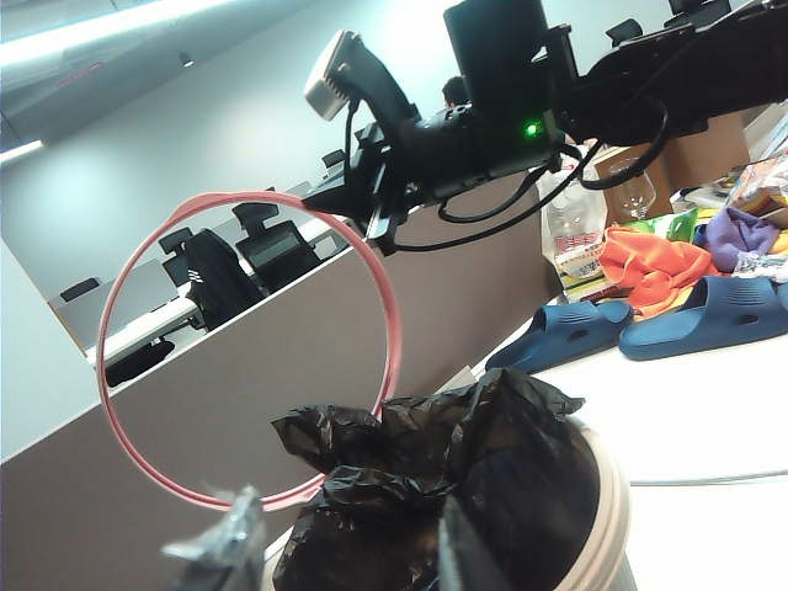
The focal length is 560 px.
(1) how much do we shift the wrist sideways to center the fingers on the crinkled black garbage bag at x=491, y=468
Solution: 2.2 inches right
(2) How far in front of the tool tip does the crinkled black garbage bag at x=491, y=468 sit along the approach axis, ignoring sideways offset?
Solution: Approx. 6.3 inches
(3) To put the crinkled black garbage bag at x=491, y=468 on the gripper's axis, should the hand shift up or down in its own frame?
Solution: Down
